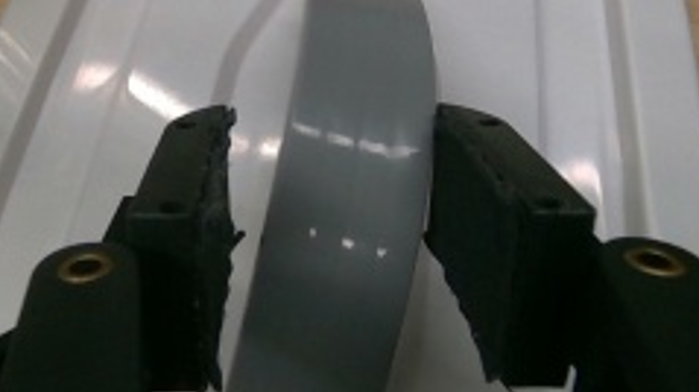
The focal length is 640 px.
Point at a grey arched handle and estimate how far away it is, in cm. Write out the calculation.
Location: (349, 168)
Opposite edges: (267, 210), (418, 241)
Span in the image = sqrt((418 - 267)**2 + (241 - 210)**2) = 154 px
Physical span ~ 2.1 cm
Distance = focal length * physical span / span in the image = 640 * 2.1 / 154 = 8.7 cm
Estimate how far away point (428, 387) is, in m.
0.131
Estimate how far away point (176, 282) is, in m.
0.072
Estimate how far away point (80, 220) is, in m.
0.149
